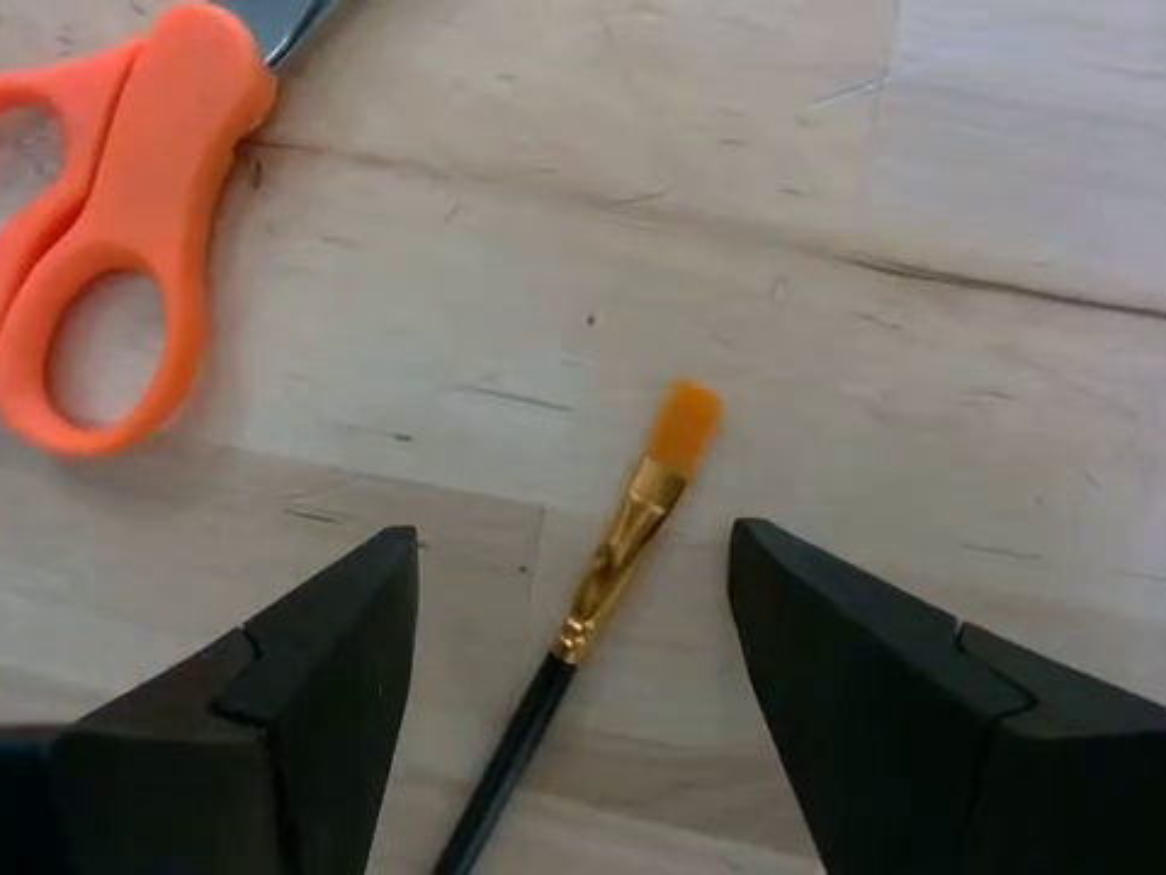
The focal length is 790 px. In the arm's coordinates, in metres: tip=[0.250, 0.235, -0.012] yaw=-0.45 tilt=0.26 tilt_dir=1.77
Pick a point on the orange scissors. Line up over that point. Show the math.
Orange scissors: pixel (159, 105)
Going straight down, the gripper lands at: (597, 548)
Offset right in the picture ≈ -0.061 m
Offset up in the picture ≈ 0.063 m
Picture right, in the arm's axes = (cos(yaw), sin(yaw)) = (cos(-0.45), sin(-0.45)) = (0.900, -0.435)
Picture up, in the arm's axes = (-sin(yaw), cos(yaw)) = (0.435, 0.900)
Move = offset right × picture right + offset up × picture up = -0.061 × (0.900, -0.435) + 0.063 × (0.435, 0.900) = (-0.027, 0.083) m
Goal = tip + move = (0.250, 0.235) + (-0.027, 0.083) = (0.223, 0.318) m
Length of the move = √((-0.027)² + 0.083²) = 0.087 m
Lined up before the move (within 0.02 m)? 0.087 ≥ 0.02, so no
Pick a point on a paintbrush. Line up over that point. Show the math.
Paintbrush: pixel (693, 409)
Going straight down, the gripper lands at: (597, 548)
Offset right in the picture ≈ 0.013 m
Offset up in the picture ≈ 0.021 m
Picture right, in the arm's axes = (cos(yaw), sin(yaw)) = (cos(-0.45), sin(-0.45)) = (0.900, -0.435)
Picture up, in the arm's axes = (-sin(yaw), cos(yaw)) = (0.435, 0.900)
Move = offset right × picture right + offset up × picture up = 0.013 × (0.900, -0.435) + 0.021 × (0.435, 0.900) = (0.021, 0.013) m
Goal = tip + move = (0.250, 0.235) + (0.021, 0.013) = (0.271, 0.248) m
Length of the move = √(0.021² + 0.013²) = 0.025 m
Lined up before the move (within 0.02 m)? 0.025 ≥ 0.02, so no
